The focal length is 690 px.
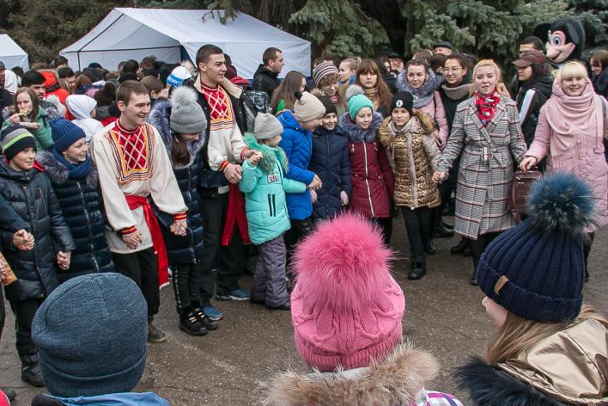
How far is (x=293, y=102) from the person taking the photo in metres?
6.58

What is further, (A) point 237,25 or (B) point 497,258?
(A) point 237,25

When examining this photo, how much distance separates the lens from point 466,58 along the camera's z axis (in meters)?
7.68

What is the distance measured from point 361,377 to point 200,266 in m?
4.18

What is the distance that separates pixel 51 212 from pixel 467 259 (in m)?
4.37

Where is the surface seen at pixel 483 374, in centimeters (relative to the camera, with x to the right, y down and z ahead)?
(48, 46, 184)

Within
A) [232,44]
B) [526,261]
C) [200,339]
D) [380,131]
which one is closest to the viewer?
[526,261]

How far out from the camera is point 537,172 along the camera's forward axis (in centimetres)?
590

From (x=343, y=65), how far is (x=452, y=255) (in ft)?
9.29

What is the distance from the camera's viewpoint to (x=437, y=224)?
8.21 m

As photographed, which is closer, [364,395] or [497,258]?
[364,395]

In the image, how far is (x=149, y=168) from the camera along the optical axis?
16.9 ft

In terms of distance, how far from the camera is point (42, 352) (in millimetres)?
1672

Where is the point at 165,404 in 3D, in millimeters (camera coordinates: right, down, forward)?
(-347, 504, 1687)

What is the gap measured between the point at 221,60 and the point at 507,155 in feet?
8.85

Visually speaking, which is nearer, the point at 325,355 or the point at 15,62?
the point at 325,355

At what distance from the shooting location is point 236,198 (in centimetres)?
607

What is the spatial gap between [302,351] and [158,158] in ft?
12.0

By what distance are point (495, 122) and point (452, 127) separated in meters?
0.56

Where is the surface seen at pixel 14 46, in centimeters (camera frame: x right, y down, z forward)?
(-863, -463, 2034)

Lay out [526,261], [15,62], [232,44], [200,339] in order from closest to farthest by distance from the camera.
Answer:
[526,261] → [200,339] → [232,44] → [15,62]

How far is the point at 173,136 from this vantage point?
5507mm

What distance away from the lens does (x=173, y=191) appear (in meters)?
5.31
